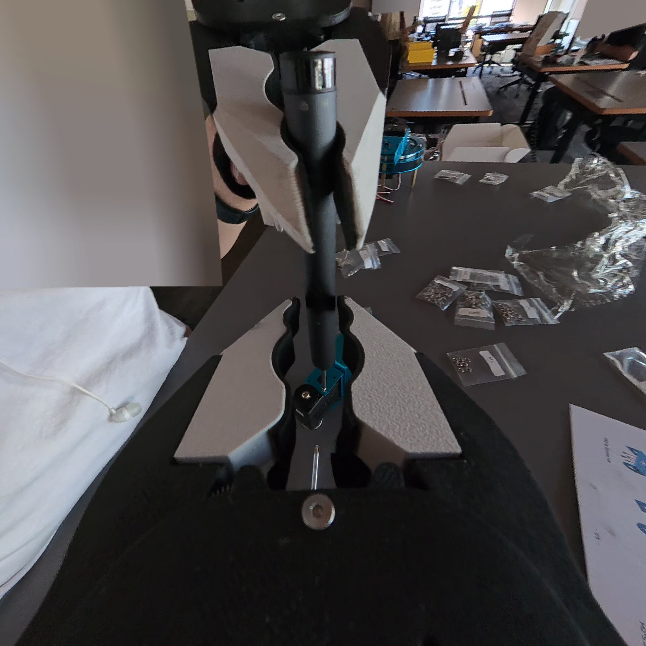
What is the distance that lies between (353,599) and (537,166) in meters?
0.802

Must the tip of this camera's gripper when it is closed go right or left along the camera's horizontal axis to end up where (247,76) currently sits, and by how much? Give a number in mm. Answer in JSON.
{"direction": "left", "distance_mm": 27}

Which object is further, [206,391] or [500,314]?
[500,314]

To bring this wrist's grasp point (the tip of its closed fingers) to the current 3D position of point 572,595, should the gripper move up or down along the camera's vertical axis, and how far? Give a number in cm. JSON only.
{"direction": "down", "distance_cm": 5.7}

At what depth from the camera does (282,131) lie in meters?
0.091

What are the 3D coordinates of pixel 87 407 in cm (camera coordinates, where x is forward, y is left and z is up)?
(22.1, 19.2, -6.9)

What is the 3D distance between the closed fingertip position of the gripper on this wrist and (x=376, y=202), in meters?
0.440

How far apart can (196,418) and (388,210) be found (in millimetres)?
511

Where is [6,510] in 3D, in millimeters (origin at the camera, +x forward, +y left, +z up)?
(180, 210, -124)

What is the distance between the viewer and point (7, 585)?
187mm

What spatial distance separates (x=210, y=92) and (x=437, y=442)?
138 mm

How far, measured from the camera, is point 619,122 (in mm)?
1898

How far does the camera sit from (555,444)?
0.749 ft

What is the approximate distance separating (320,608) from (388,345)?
72mm

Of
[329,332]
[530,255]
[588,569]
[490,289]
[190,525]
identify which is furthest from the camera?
[530,255]

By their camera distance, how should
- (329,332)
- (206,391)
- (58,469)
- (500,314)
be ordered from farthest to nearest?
(500,314) → (58,469) → (329,332) → (206,391)

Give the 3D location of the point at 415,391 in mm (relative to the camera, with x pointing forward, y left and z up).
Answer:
(80, -27, -20)

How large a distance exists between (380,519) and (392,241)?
0.436 metres

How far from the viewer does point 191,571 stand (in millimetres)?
43

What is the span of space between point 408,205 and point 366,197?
0.479 metres

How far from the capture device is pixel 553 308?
0.322m

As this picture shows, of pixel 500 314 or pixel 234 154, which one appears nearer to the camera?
pixel 234 154

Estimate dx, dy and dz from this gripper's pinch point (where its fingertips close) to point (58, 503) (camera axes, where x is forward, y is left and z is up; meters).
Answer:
(0.054, 0.200, -0.151)

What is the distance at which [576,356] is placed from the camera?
0.920 feet

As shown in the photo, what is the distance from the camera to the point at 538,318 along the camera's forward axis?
12.37 inches

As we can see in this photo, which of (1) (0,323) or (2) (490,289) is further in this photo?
(2) (490,289)

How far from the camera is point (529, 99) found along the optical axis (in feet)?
11.420
